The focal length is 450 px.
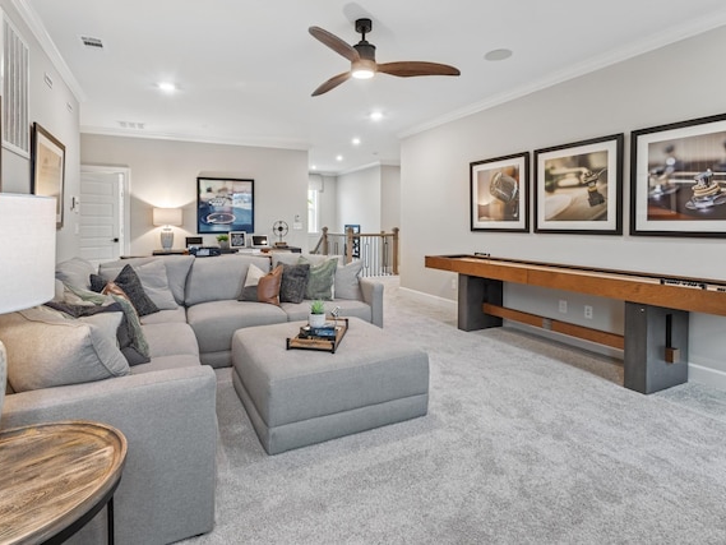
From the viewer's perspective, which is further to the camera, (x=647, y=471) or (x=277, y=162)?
(x=277, y=162)

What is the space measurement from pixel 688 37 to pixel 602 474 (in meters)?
3.13

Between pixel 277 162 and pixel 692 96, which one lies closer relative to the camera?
pixel 692 96

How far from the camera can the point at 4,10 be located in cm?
271

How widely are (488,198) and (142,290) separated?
373 cm

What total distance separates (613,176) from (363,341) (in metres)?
2.69

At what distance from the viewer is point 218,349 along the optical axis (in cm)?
348

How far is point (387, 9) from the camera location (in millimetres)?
3008

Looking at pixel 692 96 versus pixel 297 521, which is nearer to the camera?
pixel 297 521

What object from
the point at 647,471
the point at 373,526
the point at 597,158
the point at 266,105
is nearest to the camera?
the point at 373,526

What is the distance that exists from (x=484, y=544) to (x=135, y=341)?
5.98 feet

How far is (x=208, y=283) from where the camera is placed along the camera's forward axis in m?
4.08

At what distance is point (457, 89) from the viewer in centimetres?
470

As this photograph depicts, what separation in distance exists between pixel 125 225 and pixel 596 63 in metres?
6.27

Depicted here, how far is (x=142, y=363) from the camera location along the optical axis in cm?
226

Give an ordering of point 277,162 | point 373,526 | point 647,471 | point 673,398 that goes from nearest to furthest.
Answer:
point 373,526 → point 647,471 → point 673,398 → point 277,162

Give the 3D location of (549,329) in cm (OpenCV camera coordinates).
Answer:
(172, 53, 414)

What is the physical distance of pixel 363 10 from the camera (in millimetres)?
3020

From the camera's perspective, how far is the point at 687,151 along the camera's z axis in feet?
10.7

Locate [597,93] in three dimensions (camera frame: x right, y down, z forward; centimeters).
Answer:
(205, -156, 392)

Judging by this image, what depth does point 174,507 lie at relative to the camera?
5.12ft

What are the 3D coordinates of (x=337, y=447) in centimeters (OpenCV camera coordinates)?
(-13, 89, 228)

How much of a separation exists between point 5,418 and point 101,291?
2007 millimetres
